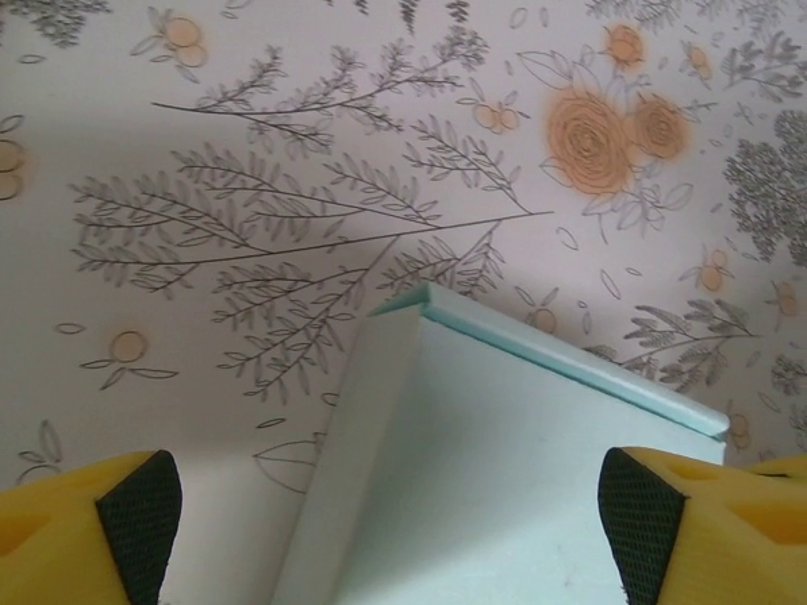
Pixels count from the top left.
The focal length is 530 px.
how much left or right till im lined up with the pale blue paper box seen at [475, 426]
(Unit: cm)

Right 2.0 centimeters

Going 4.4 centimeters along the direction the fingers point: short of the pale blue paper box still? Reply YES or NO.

NO

